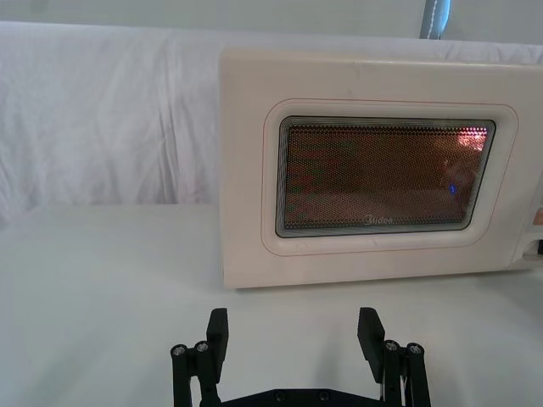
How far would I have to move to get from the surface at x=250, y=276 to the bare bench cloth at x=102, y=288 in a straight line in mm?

about 175 mm

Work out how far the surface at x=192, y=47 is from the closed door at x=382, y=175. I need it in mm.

about 436 mm

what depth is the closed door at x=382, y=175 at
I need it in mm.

about 346 mm

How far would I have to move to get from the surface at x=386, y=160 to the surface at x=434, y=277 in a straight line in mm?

about 175 mm

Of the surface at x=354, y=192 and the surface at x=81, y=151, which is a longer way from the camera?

the surface at x=81, y=151

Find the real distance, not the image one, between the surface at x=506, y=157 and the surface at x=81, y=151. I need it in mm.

about 671 mm

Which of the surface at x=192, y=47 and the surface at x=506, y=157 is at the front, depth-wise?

the surface at x=506, y=157

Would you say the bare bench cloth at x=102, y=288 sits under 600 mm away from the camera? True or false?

true

